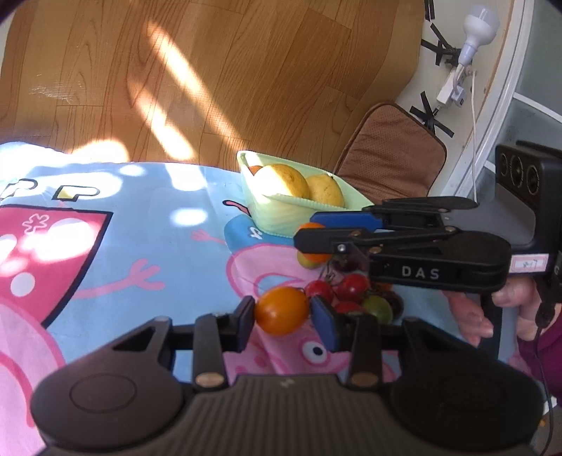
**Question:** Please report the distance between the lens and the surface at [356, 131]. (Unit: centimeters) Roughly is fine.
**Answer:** Roughly 49 centimeters

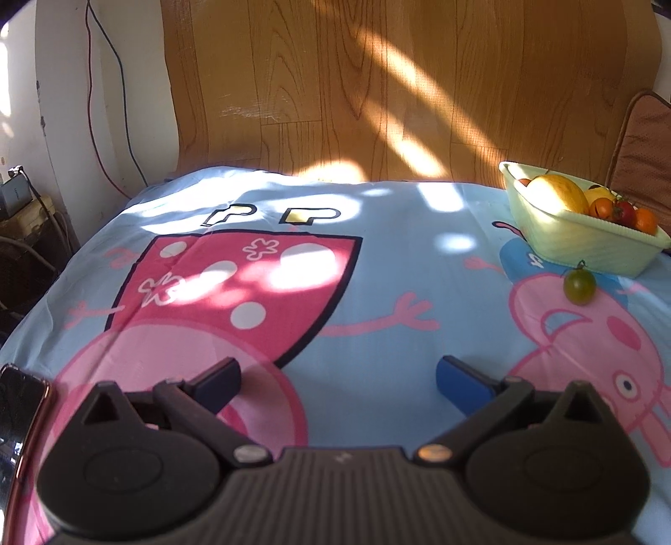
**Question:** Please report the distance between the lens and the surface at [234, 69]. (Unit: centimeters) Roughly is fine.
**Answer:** Roughly 34 centimeters

